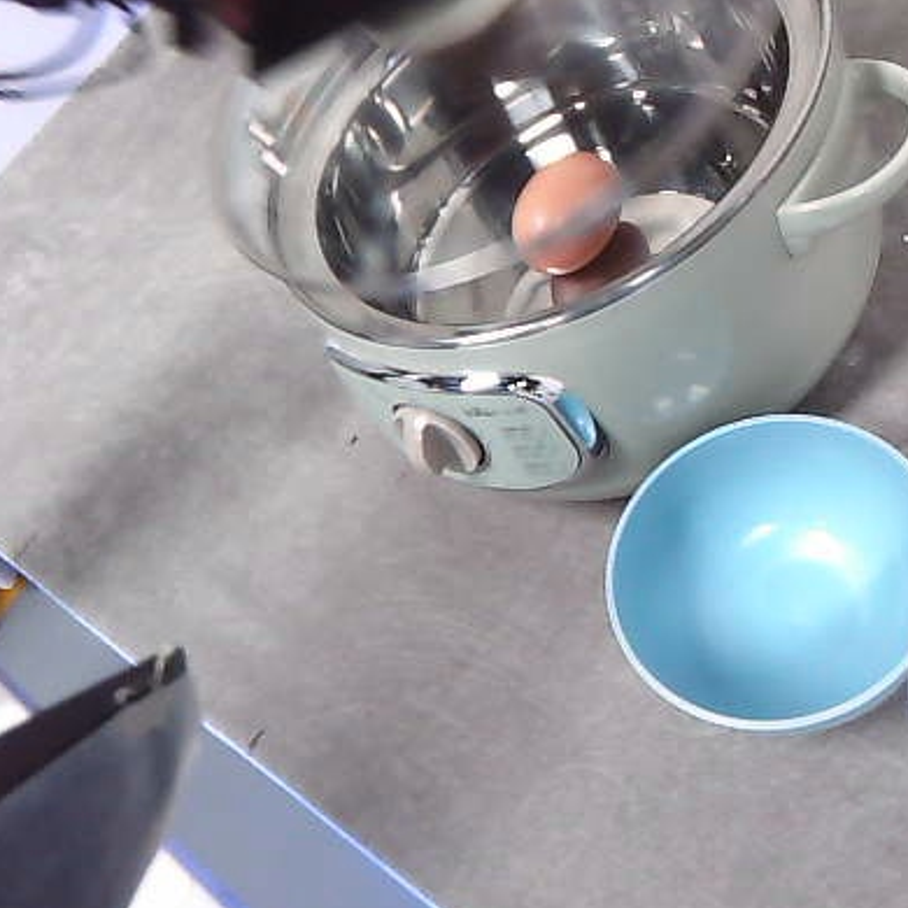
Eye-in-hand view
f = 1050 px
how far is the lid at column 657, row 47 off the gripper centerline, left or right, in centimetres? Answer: 4.1 centimetres to the right.
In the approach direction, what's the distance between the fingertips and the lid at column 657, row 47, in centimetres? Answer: ~37.5 centimetres.
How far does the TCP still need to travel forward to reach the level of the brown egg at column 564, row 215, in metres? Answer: ~0.338 metres.
